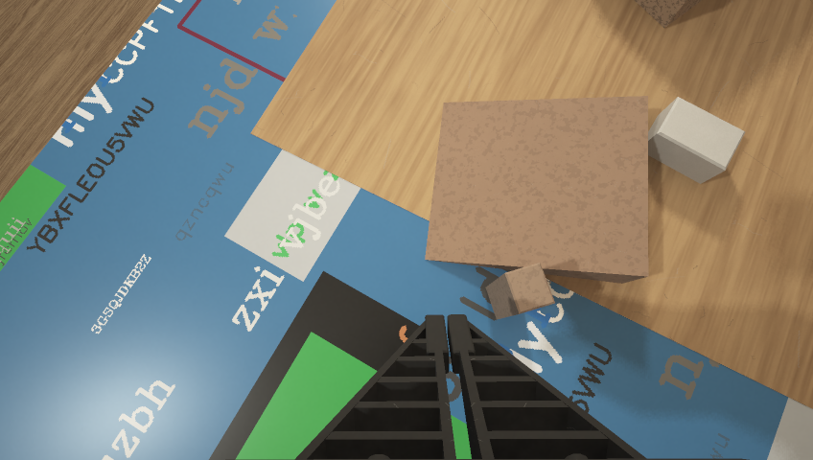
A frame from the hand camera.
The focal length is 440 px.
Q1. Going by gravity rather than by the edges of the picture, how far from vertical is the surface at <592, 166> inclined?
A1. Roughly 76°

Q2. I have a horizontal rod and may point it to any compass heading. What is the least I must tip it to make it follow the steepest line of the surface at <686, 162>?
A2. Roughly 90°

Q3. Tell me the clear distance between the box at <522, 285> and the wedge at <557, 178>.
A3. Roughly 5 mm

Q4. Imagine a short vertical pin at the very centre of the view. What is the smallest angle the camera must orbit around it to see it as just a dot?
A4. Roughly 14°

